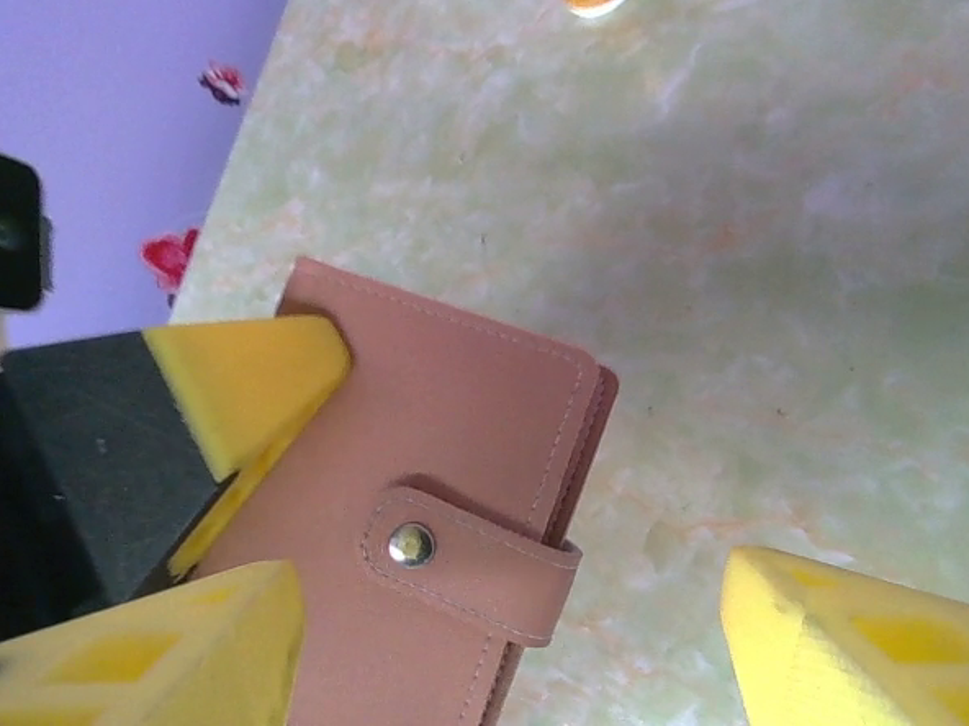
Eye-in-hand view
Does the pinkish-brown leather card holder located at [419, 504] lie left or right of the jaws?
The answer is left.
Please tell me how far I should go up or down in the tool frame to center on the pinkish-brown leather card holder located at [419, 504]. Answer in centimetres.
Move the gripper 2.1 cm down.
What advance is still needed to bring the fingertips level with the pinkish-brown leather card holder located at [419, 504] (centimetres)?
About 4.3 cm.
